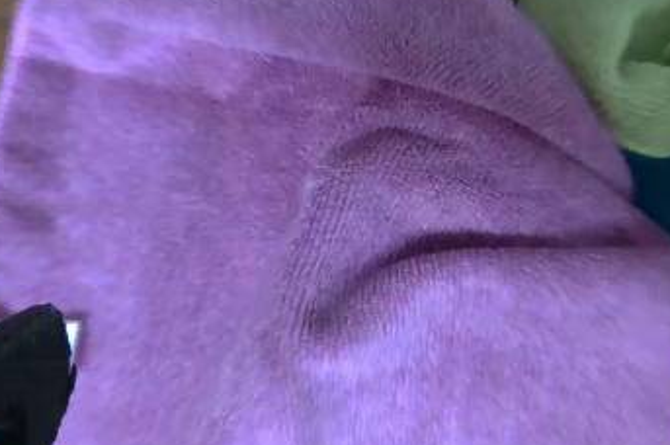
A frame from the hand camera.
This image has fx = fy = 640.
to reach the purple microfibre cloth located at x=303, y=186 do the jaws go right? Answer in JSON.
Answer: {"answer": false}
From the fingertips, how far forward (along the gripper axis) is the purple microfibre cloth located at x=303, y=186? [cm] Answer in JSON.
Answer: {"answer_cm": 10.9}
